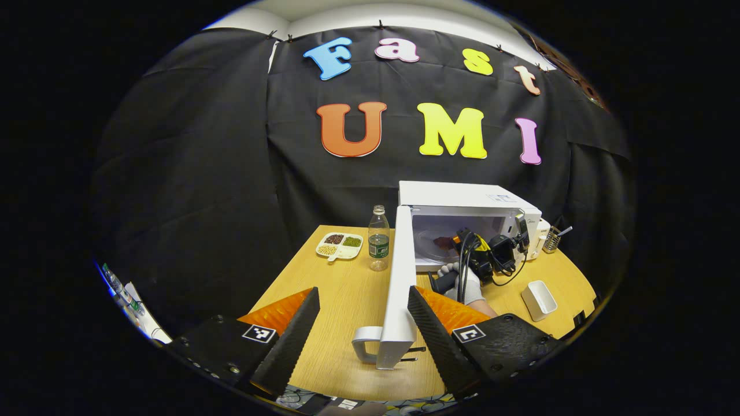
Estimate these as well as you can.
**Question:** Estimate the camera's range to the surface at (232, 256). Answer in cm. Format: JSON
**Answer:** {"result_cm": 66.7}

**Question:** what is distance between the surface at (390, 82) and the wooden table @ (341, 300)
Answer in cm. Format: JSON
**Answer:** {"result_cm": 98.4}

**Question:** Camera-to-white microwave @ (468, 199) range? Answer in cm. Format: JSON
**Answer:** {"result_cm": 44.1}

